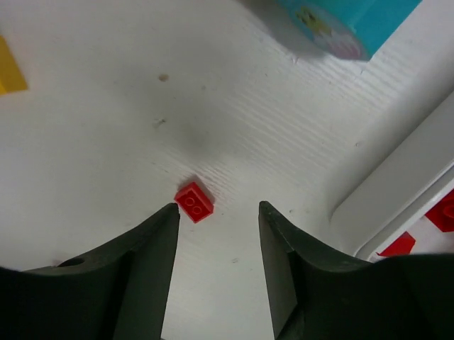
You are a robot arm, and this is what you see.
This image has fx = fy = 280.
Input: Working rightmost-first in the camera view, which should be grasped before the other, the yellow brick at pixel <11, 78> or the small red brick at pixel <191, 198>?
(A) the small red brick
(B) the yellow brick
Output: (A)
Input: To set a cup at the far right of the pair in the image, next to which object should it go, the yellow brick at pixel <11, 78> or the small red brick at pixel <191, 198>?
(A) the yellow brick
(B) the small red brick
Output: (B)
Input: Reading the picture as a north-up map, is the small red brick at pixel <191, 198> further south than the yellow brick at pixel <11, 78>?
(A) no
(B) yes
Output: (B)
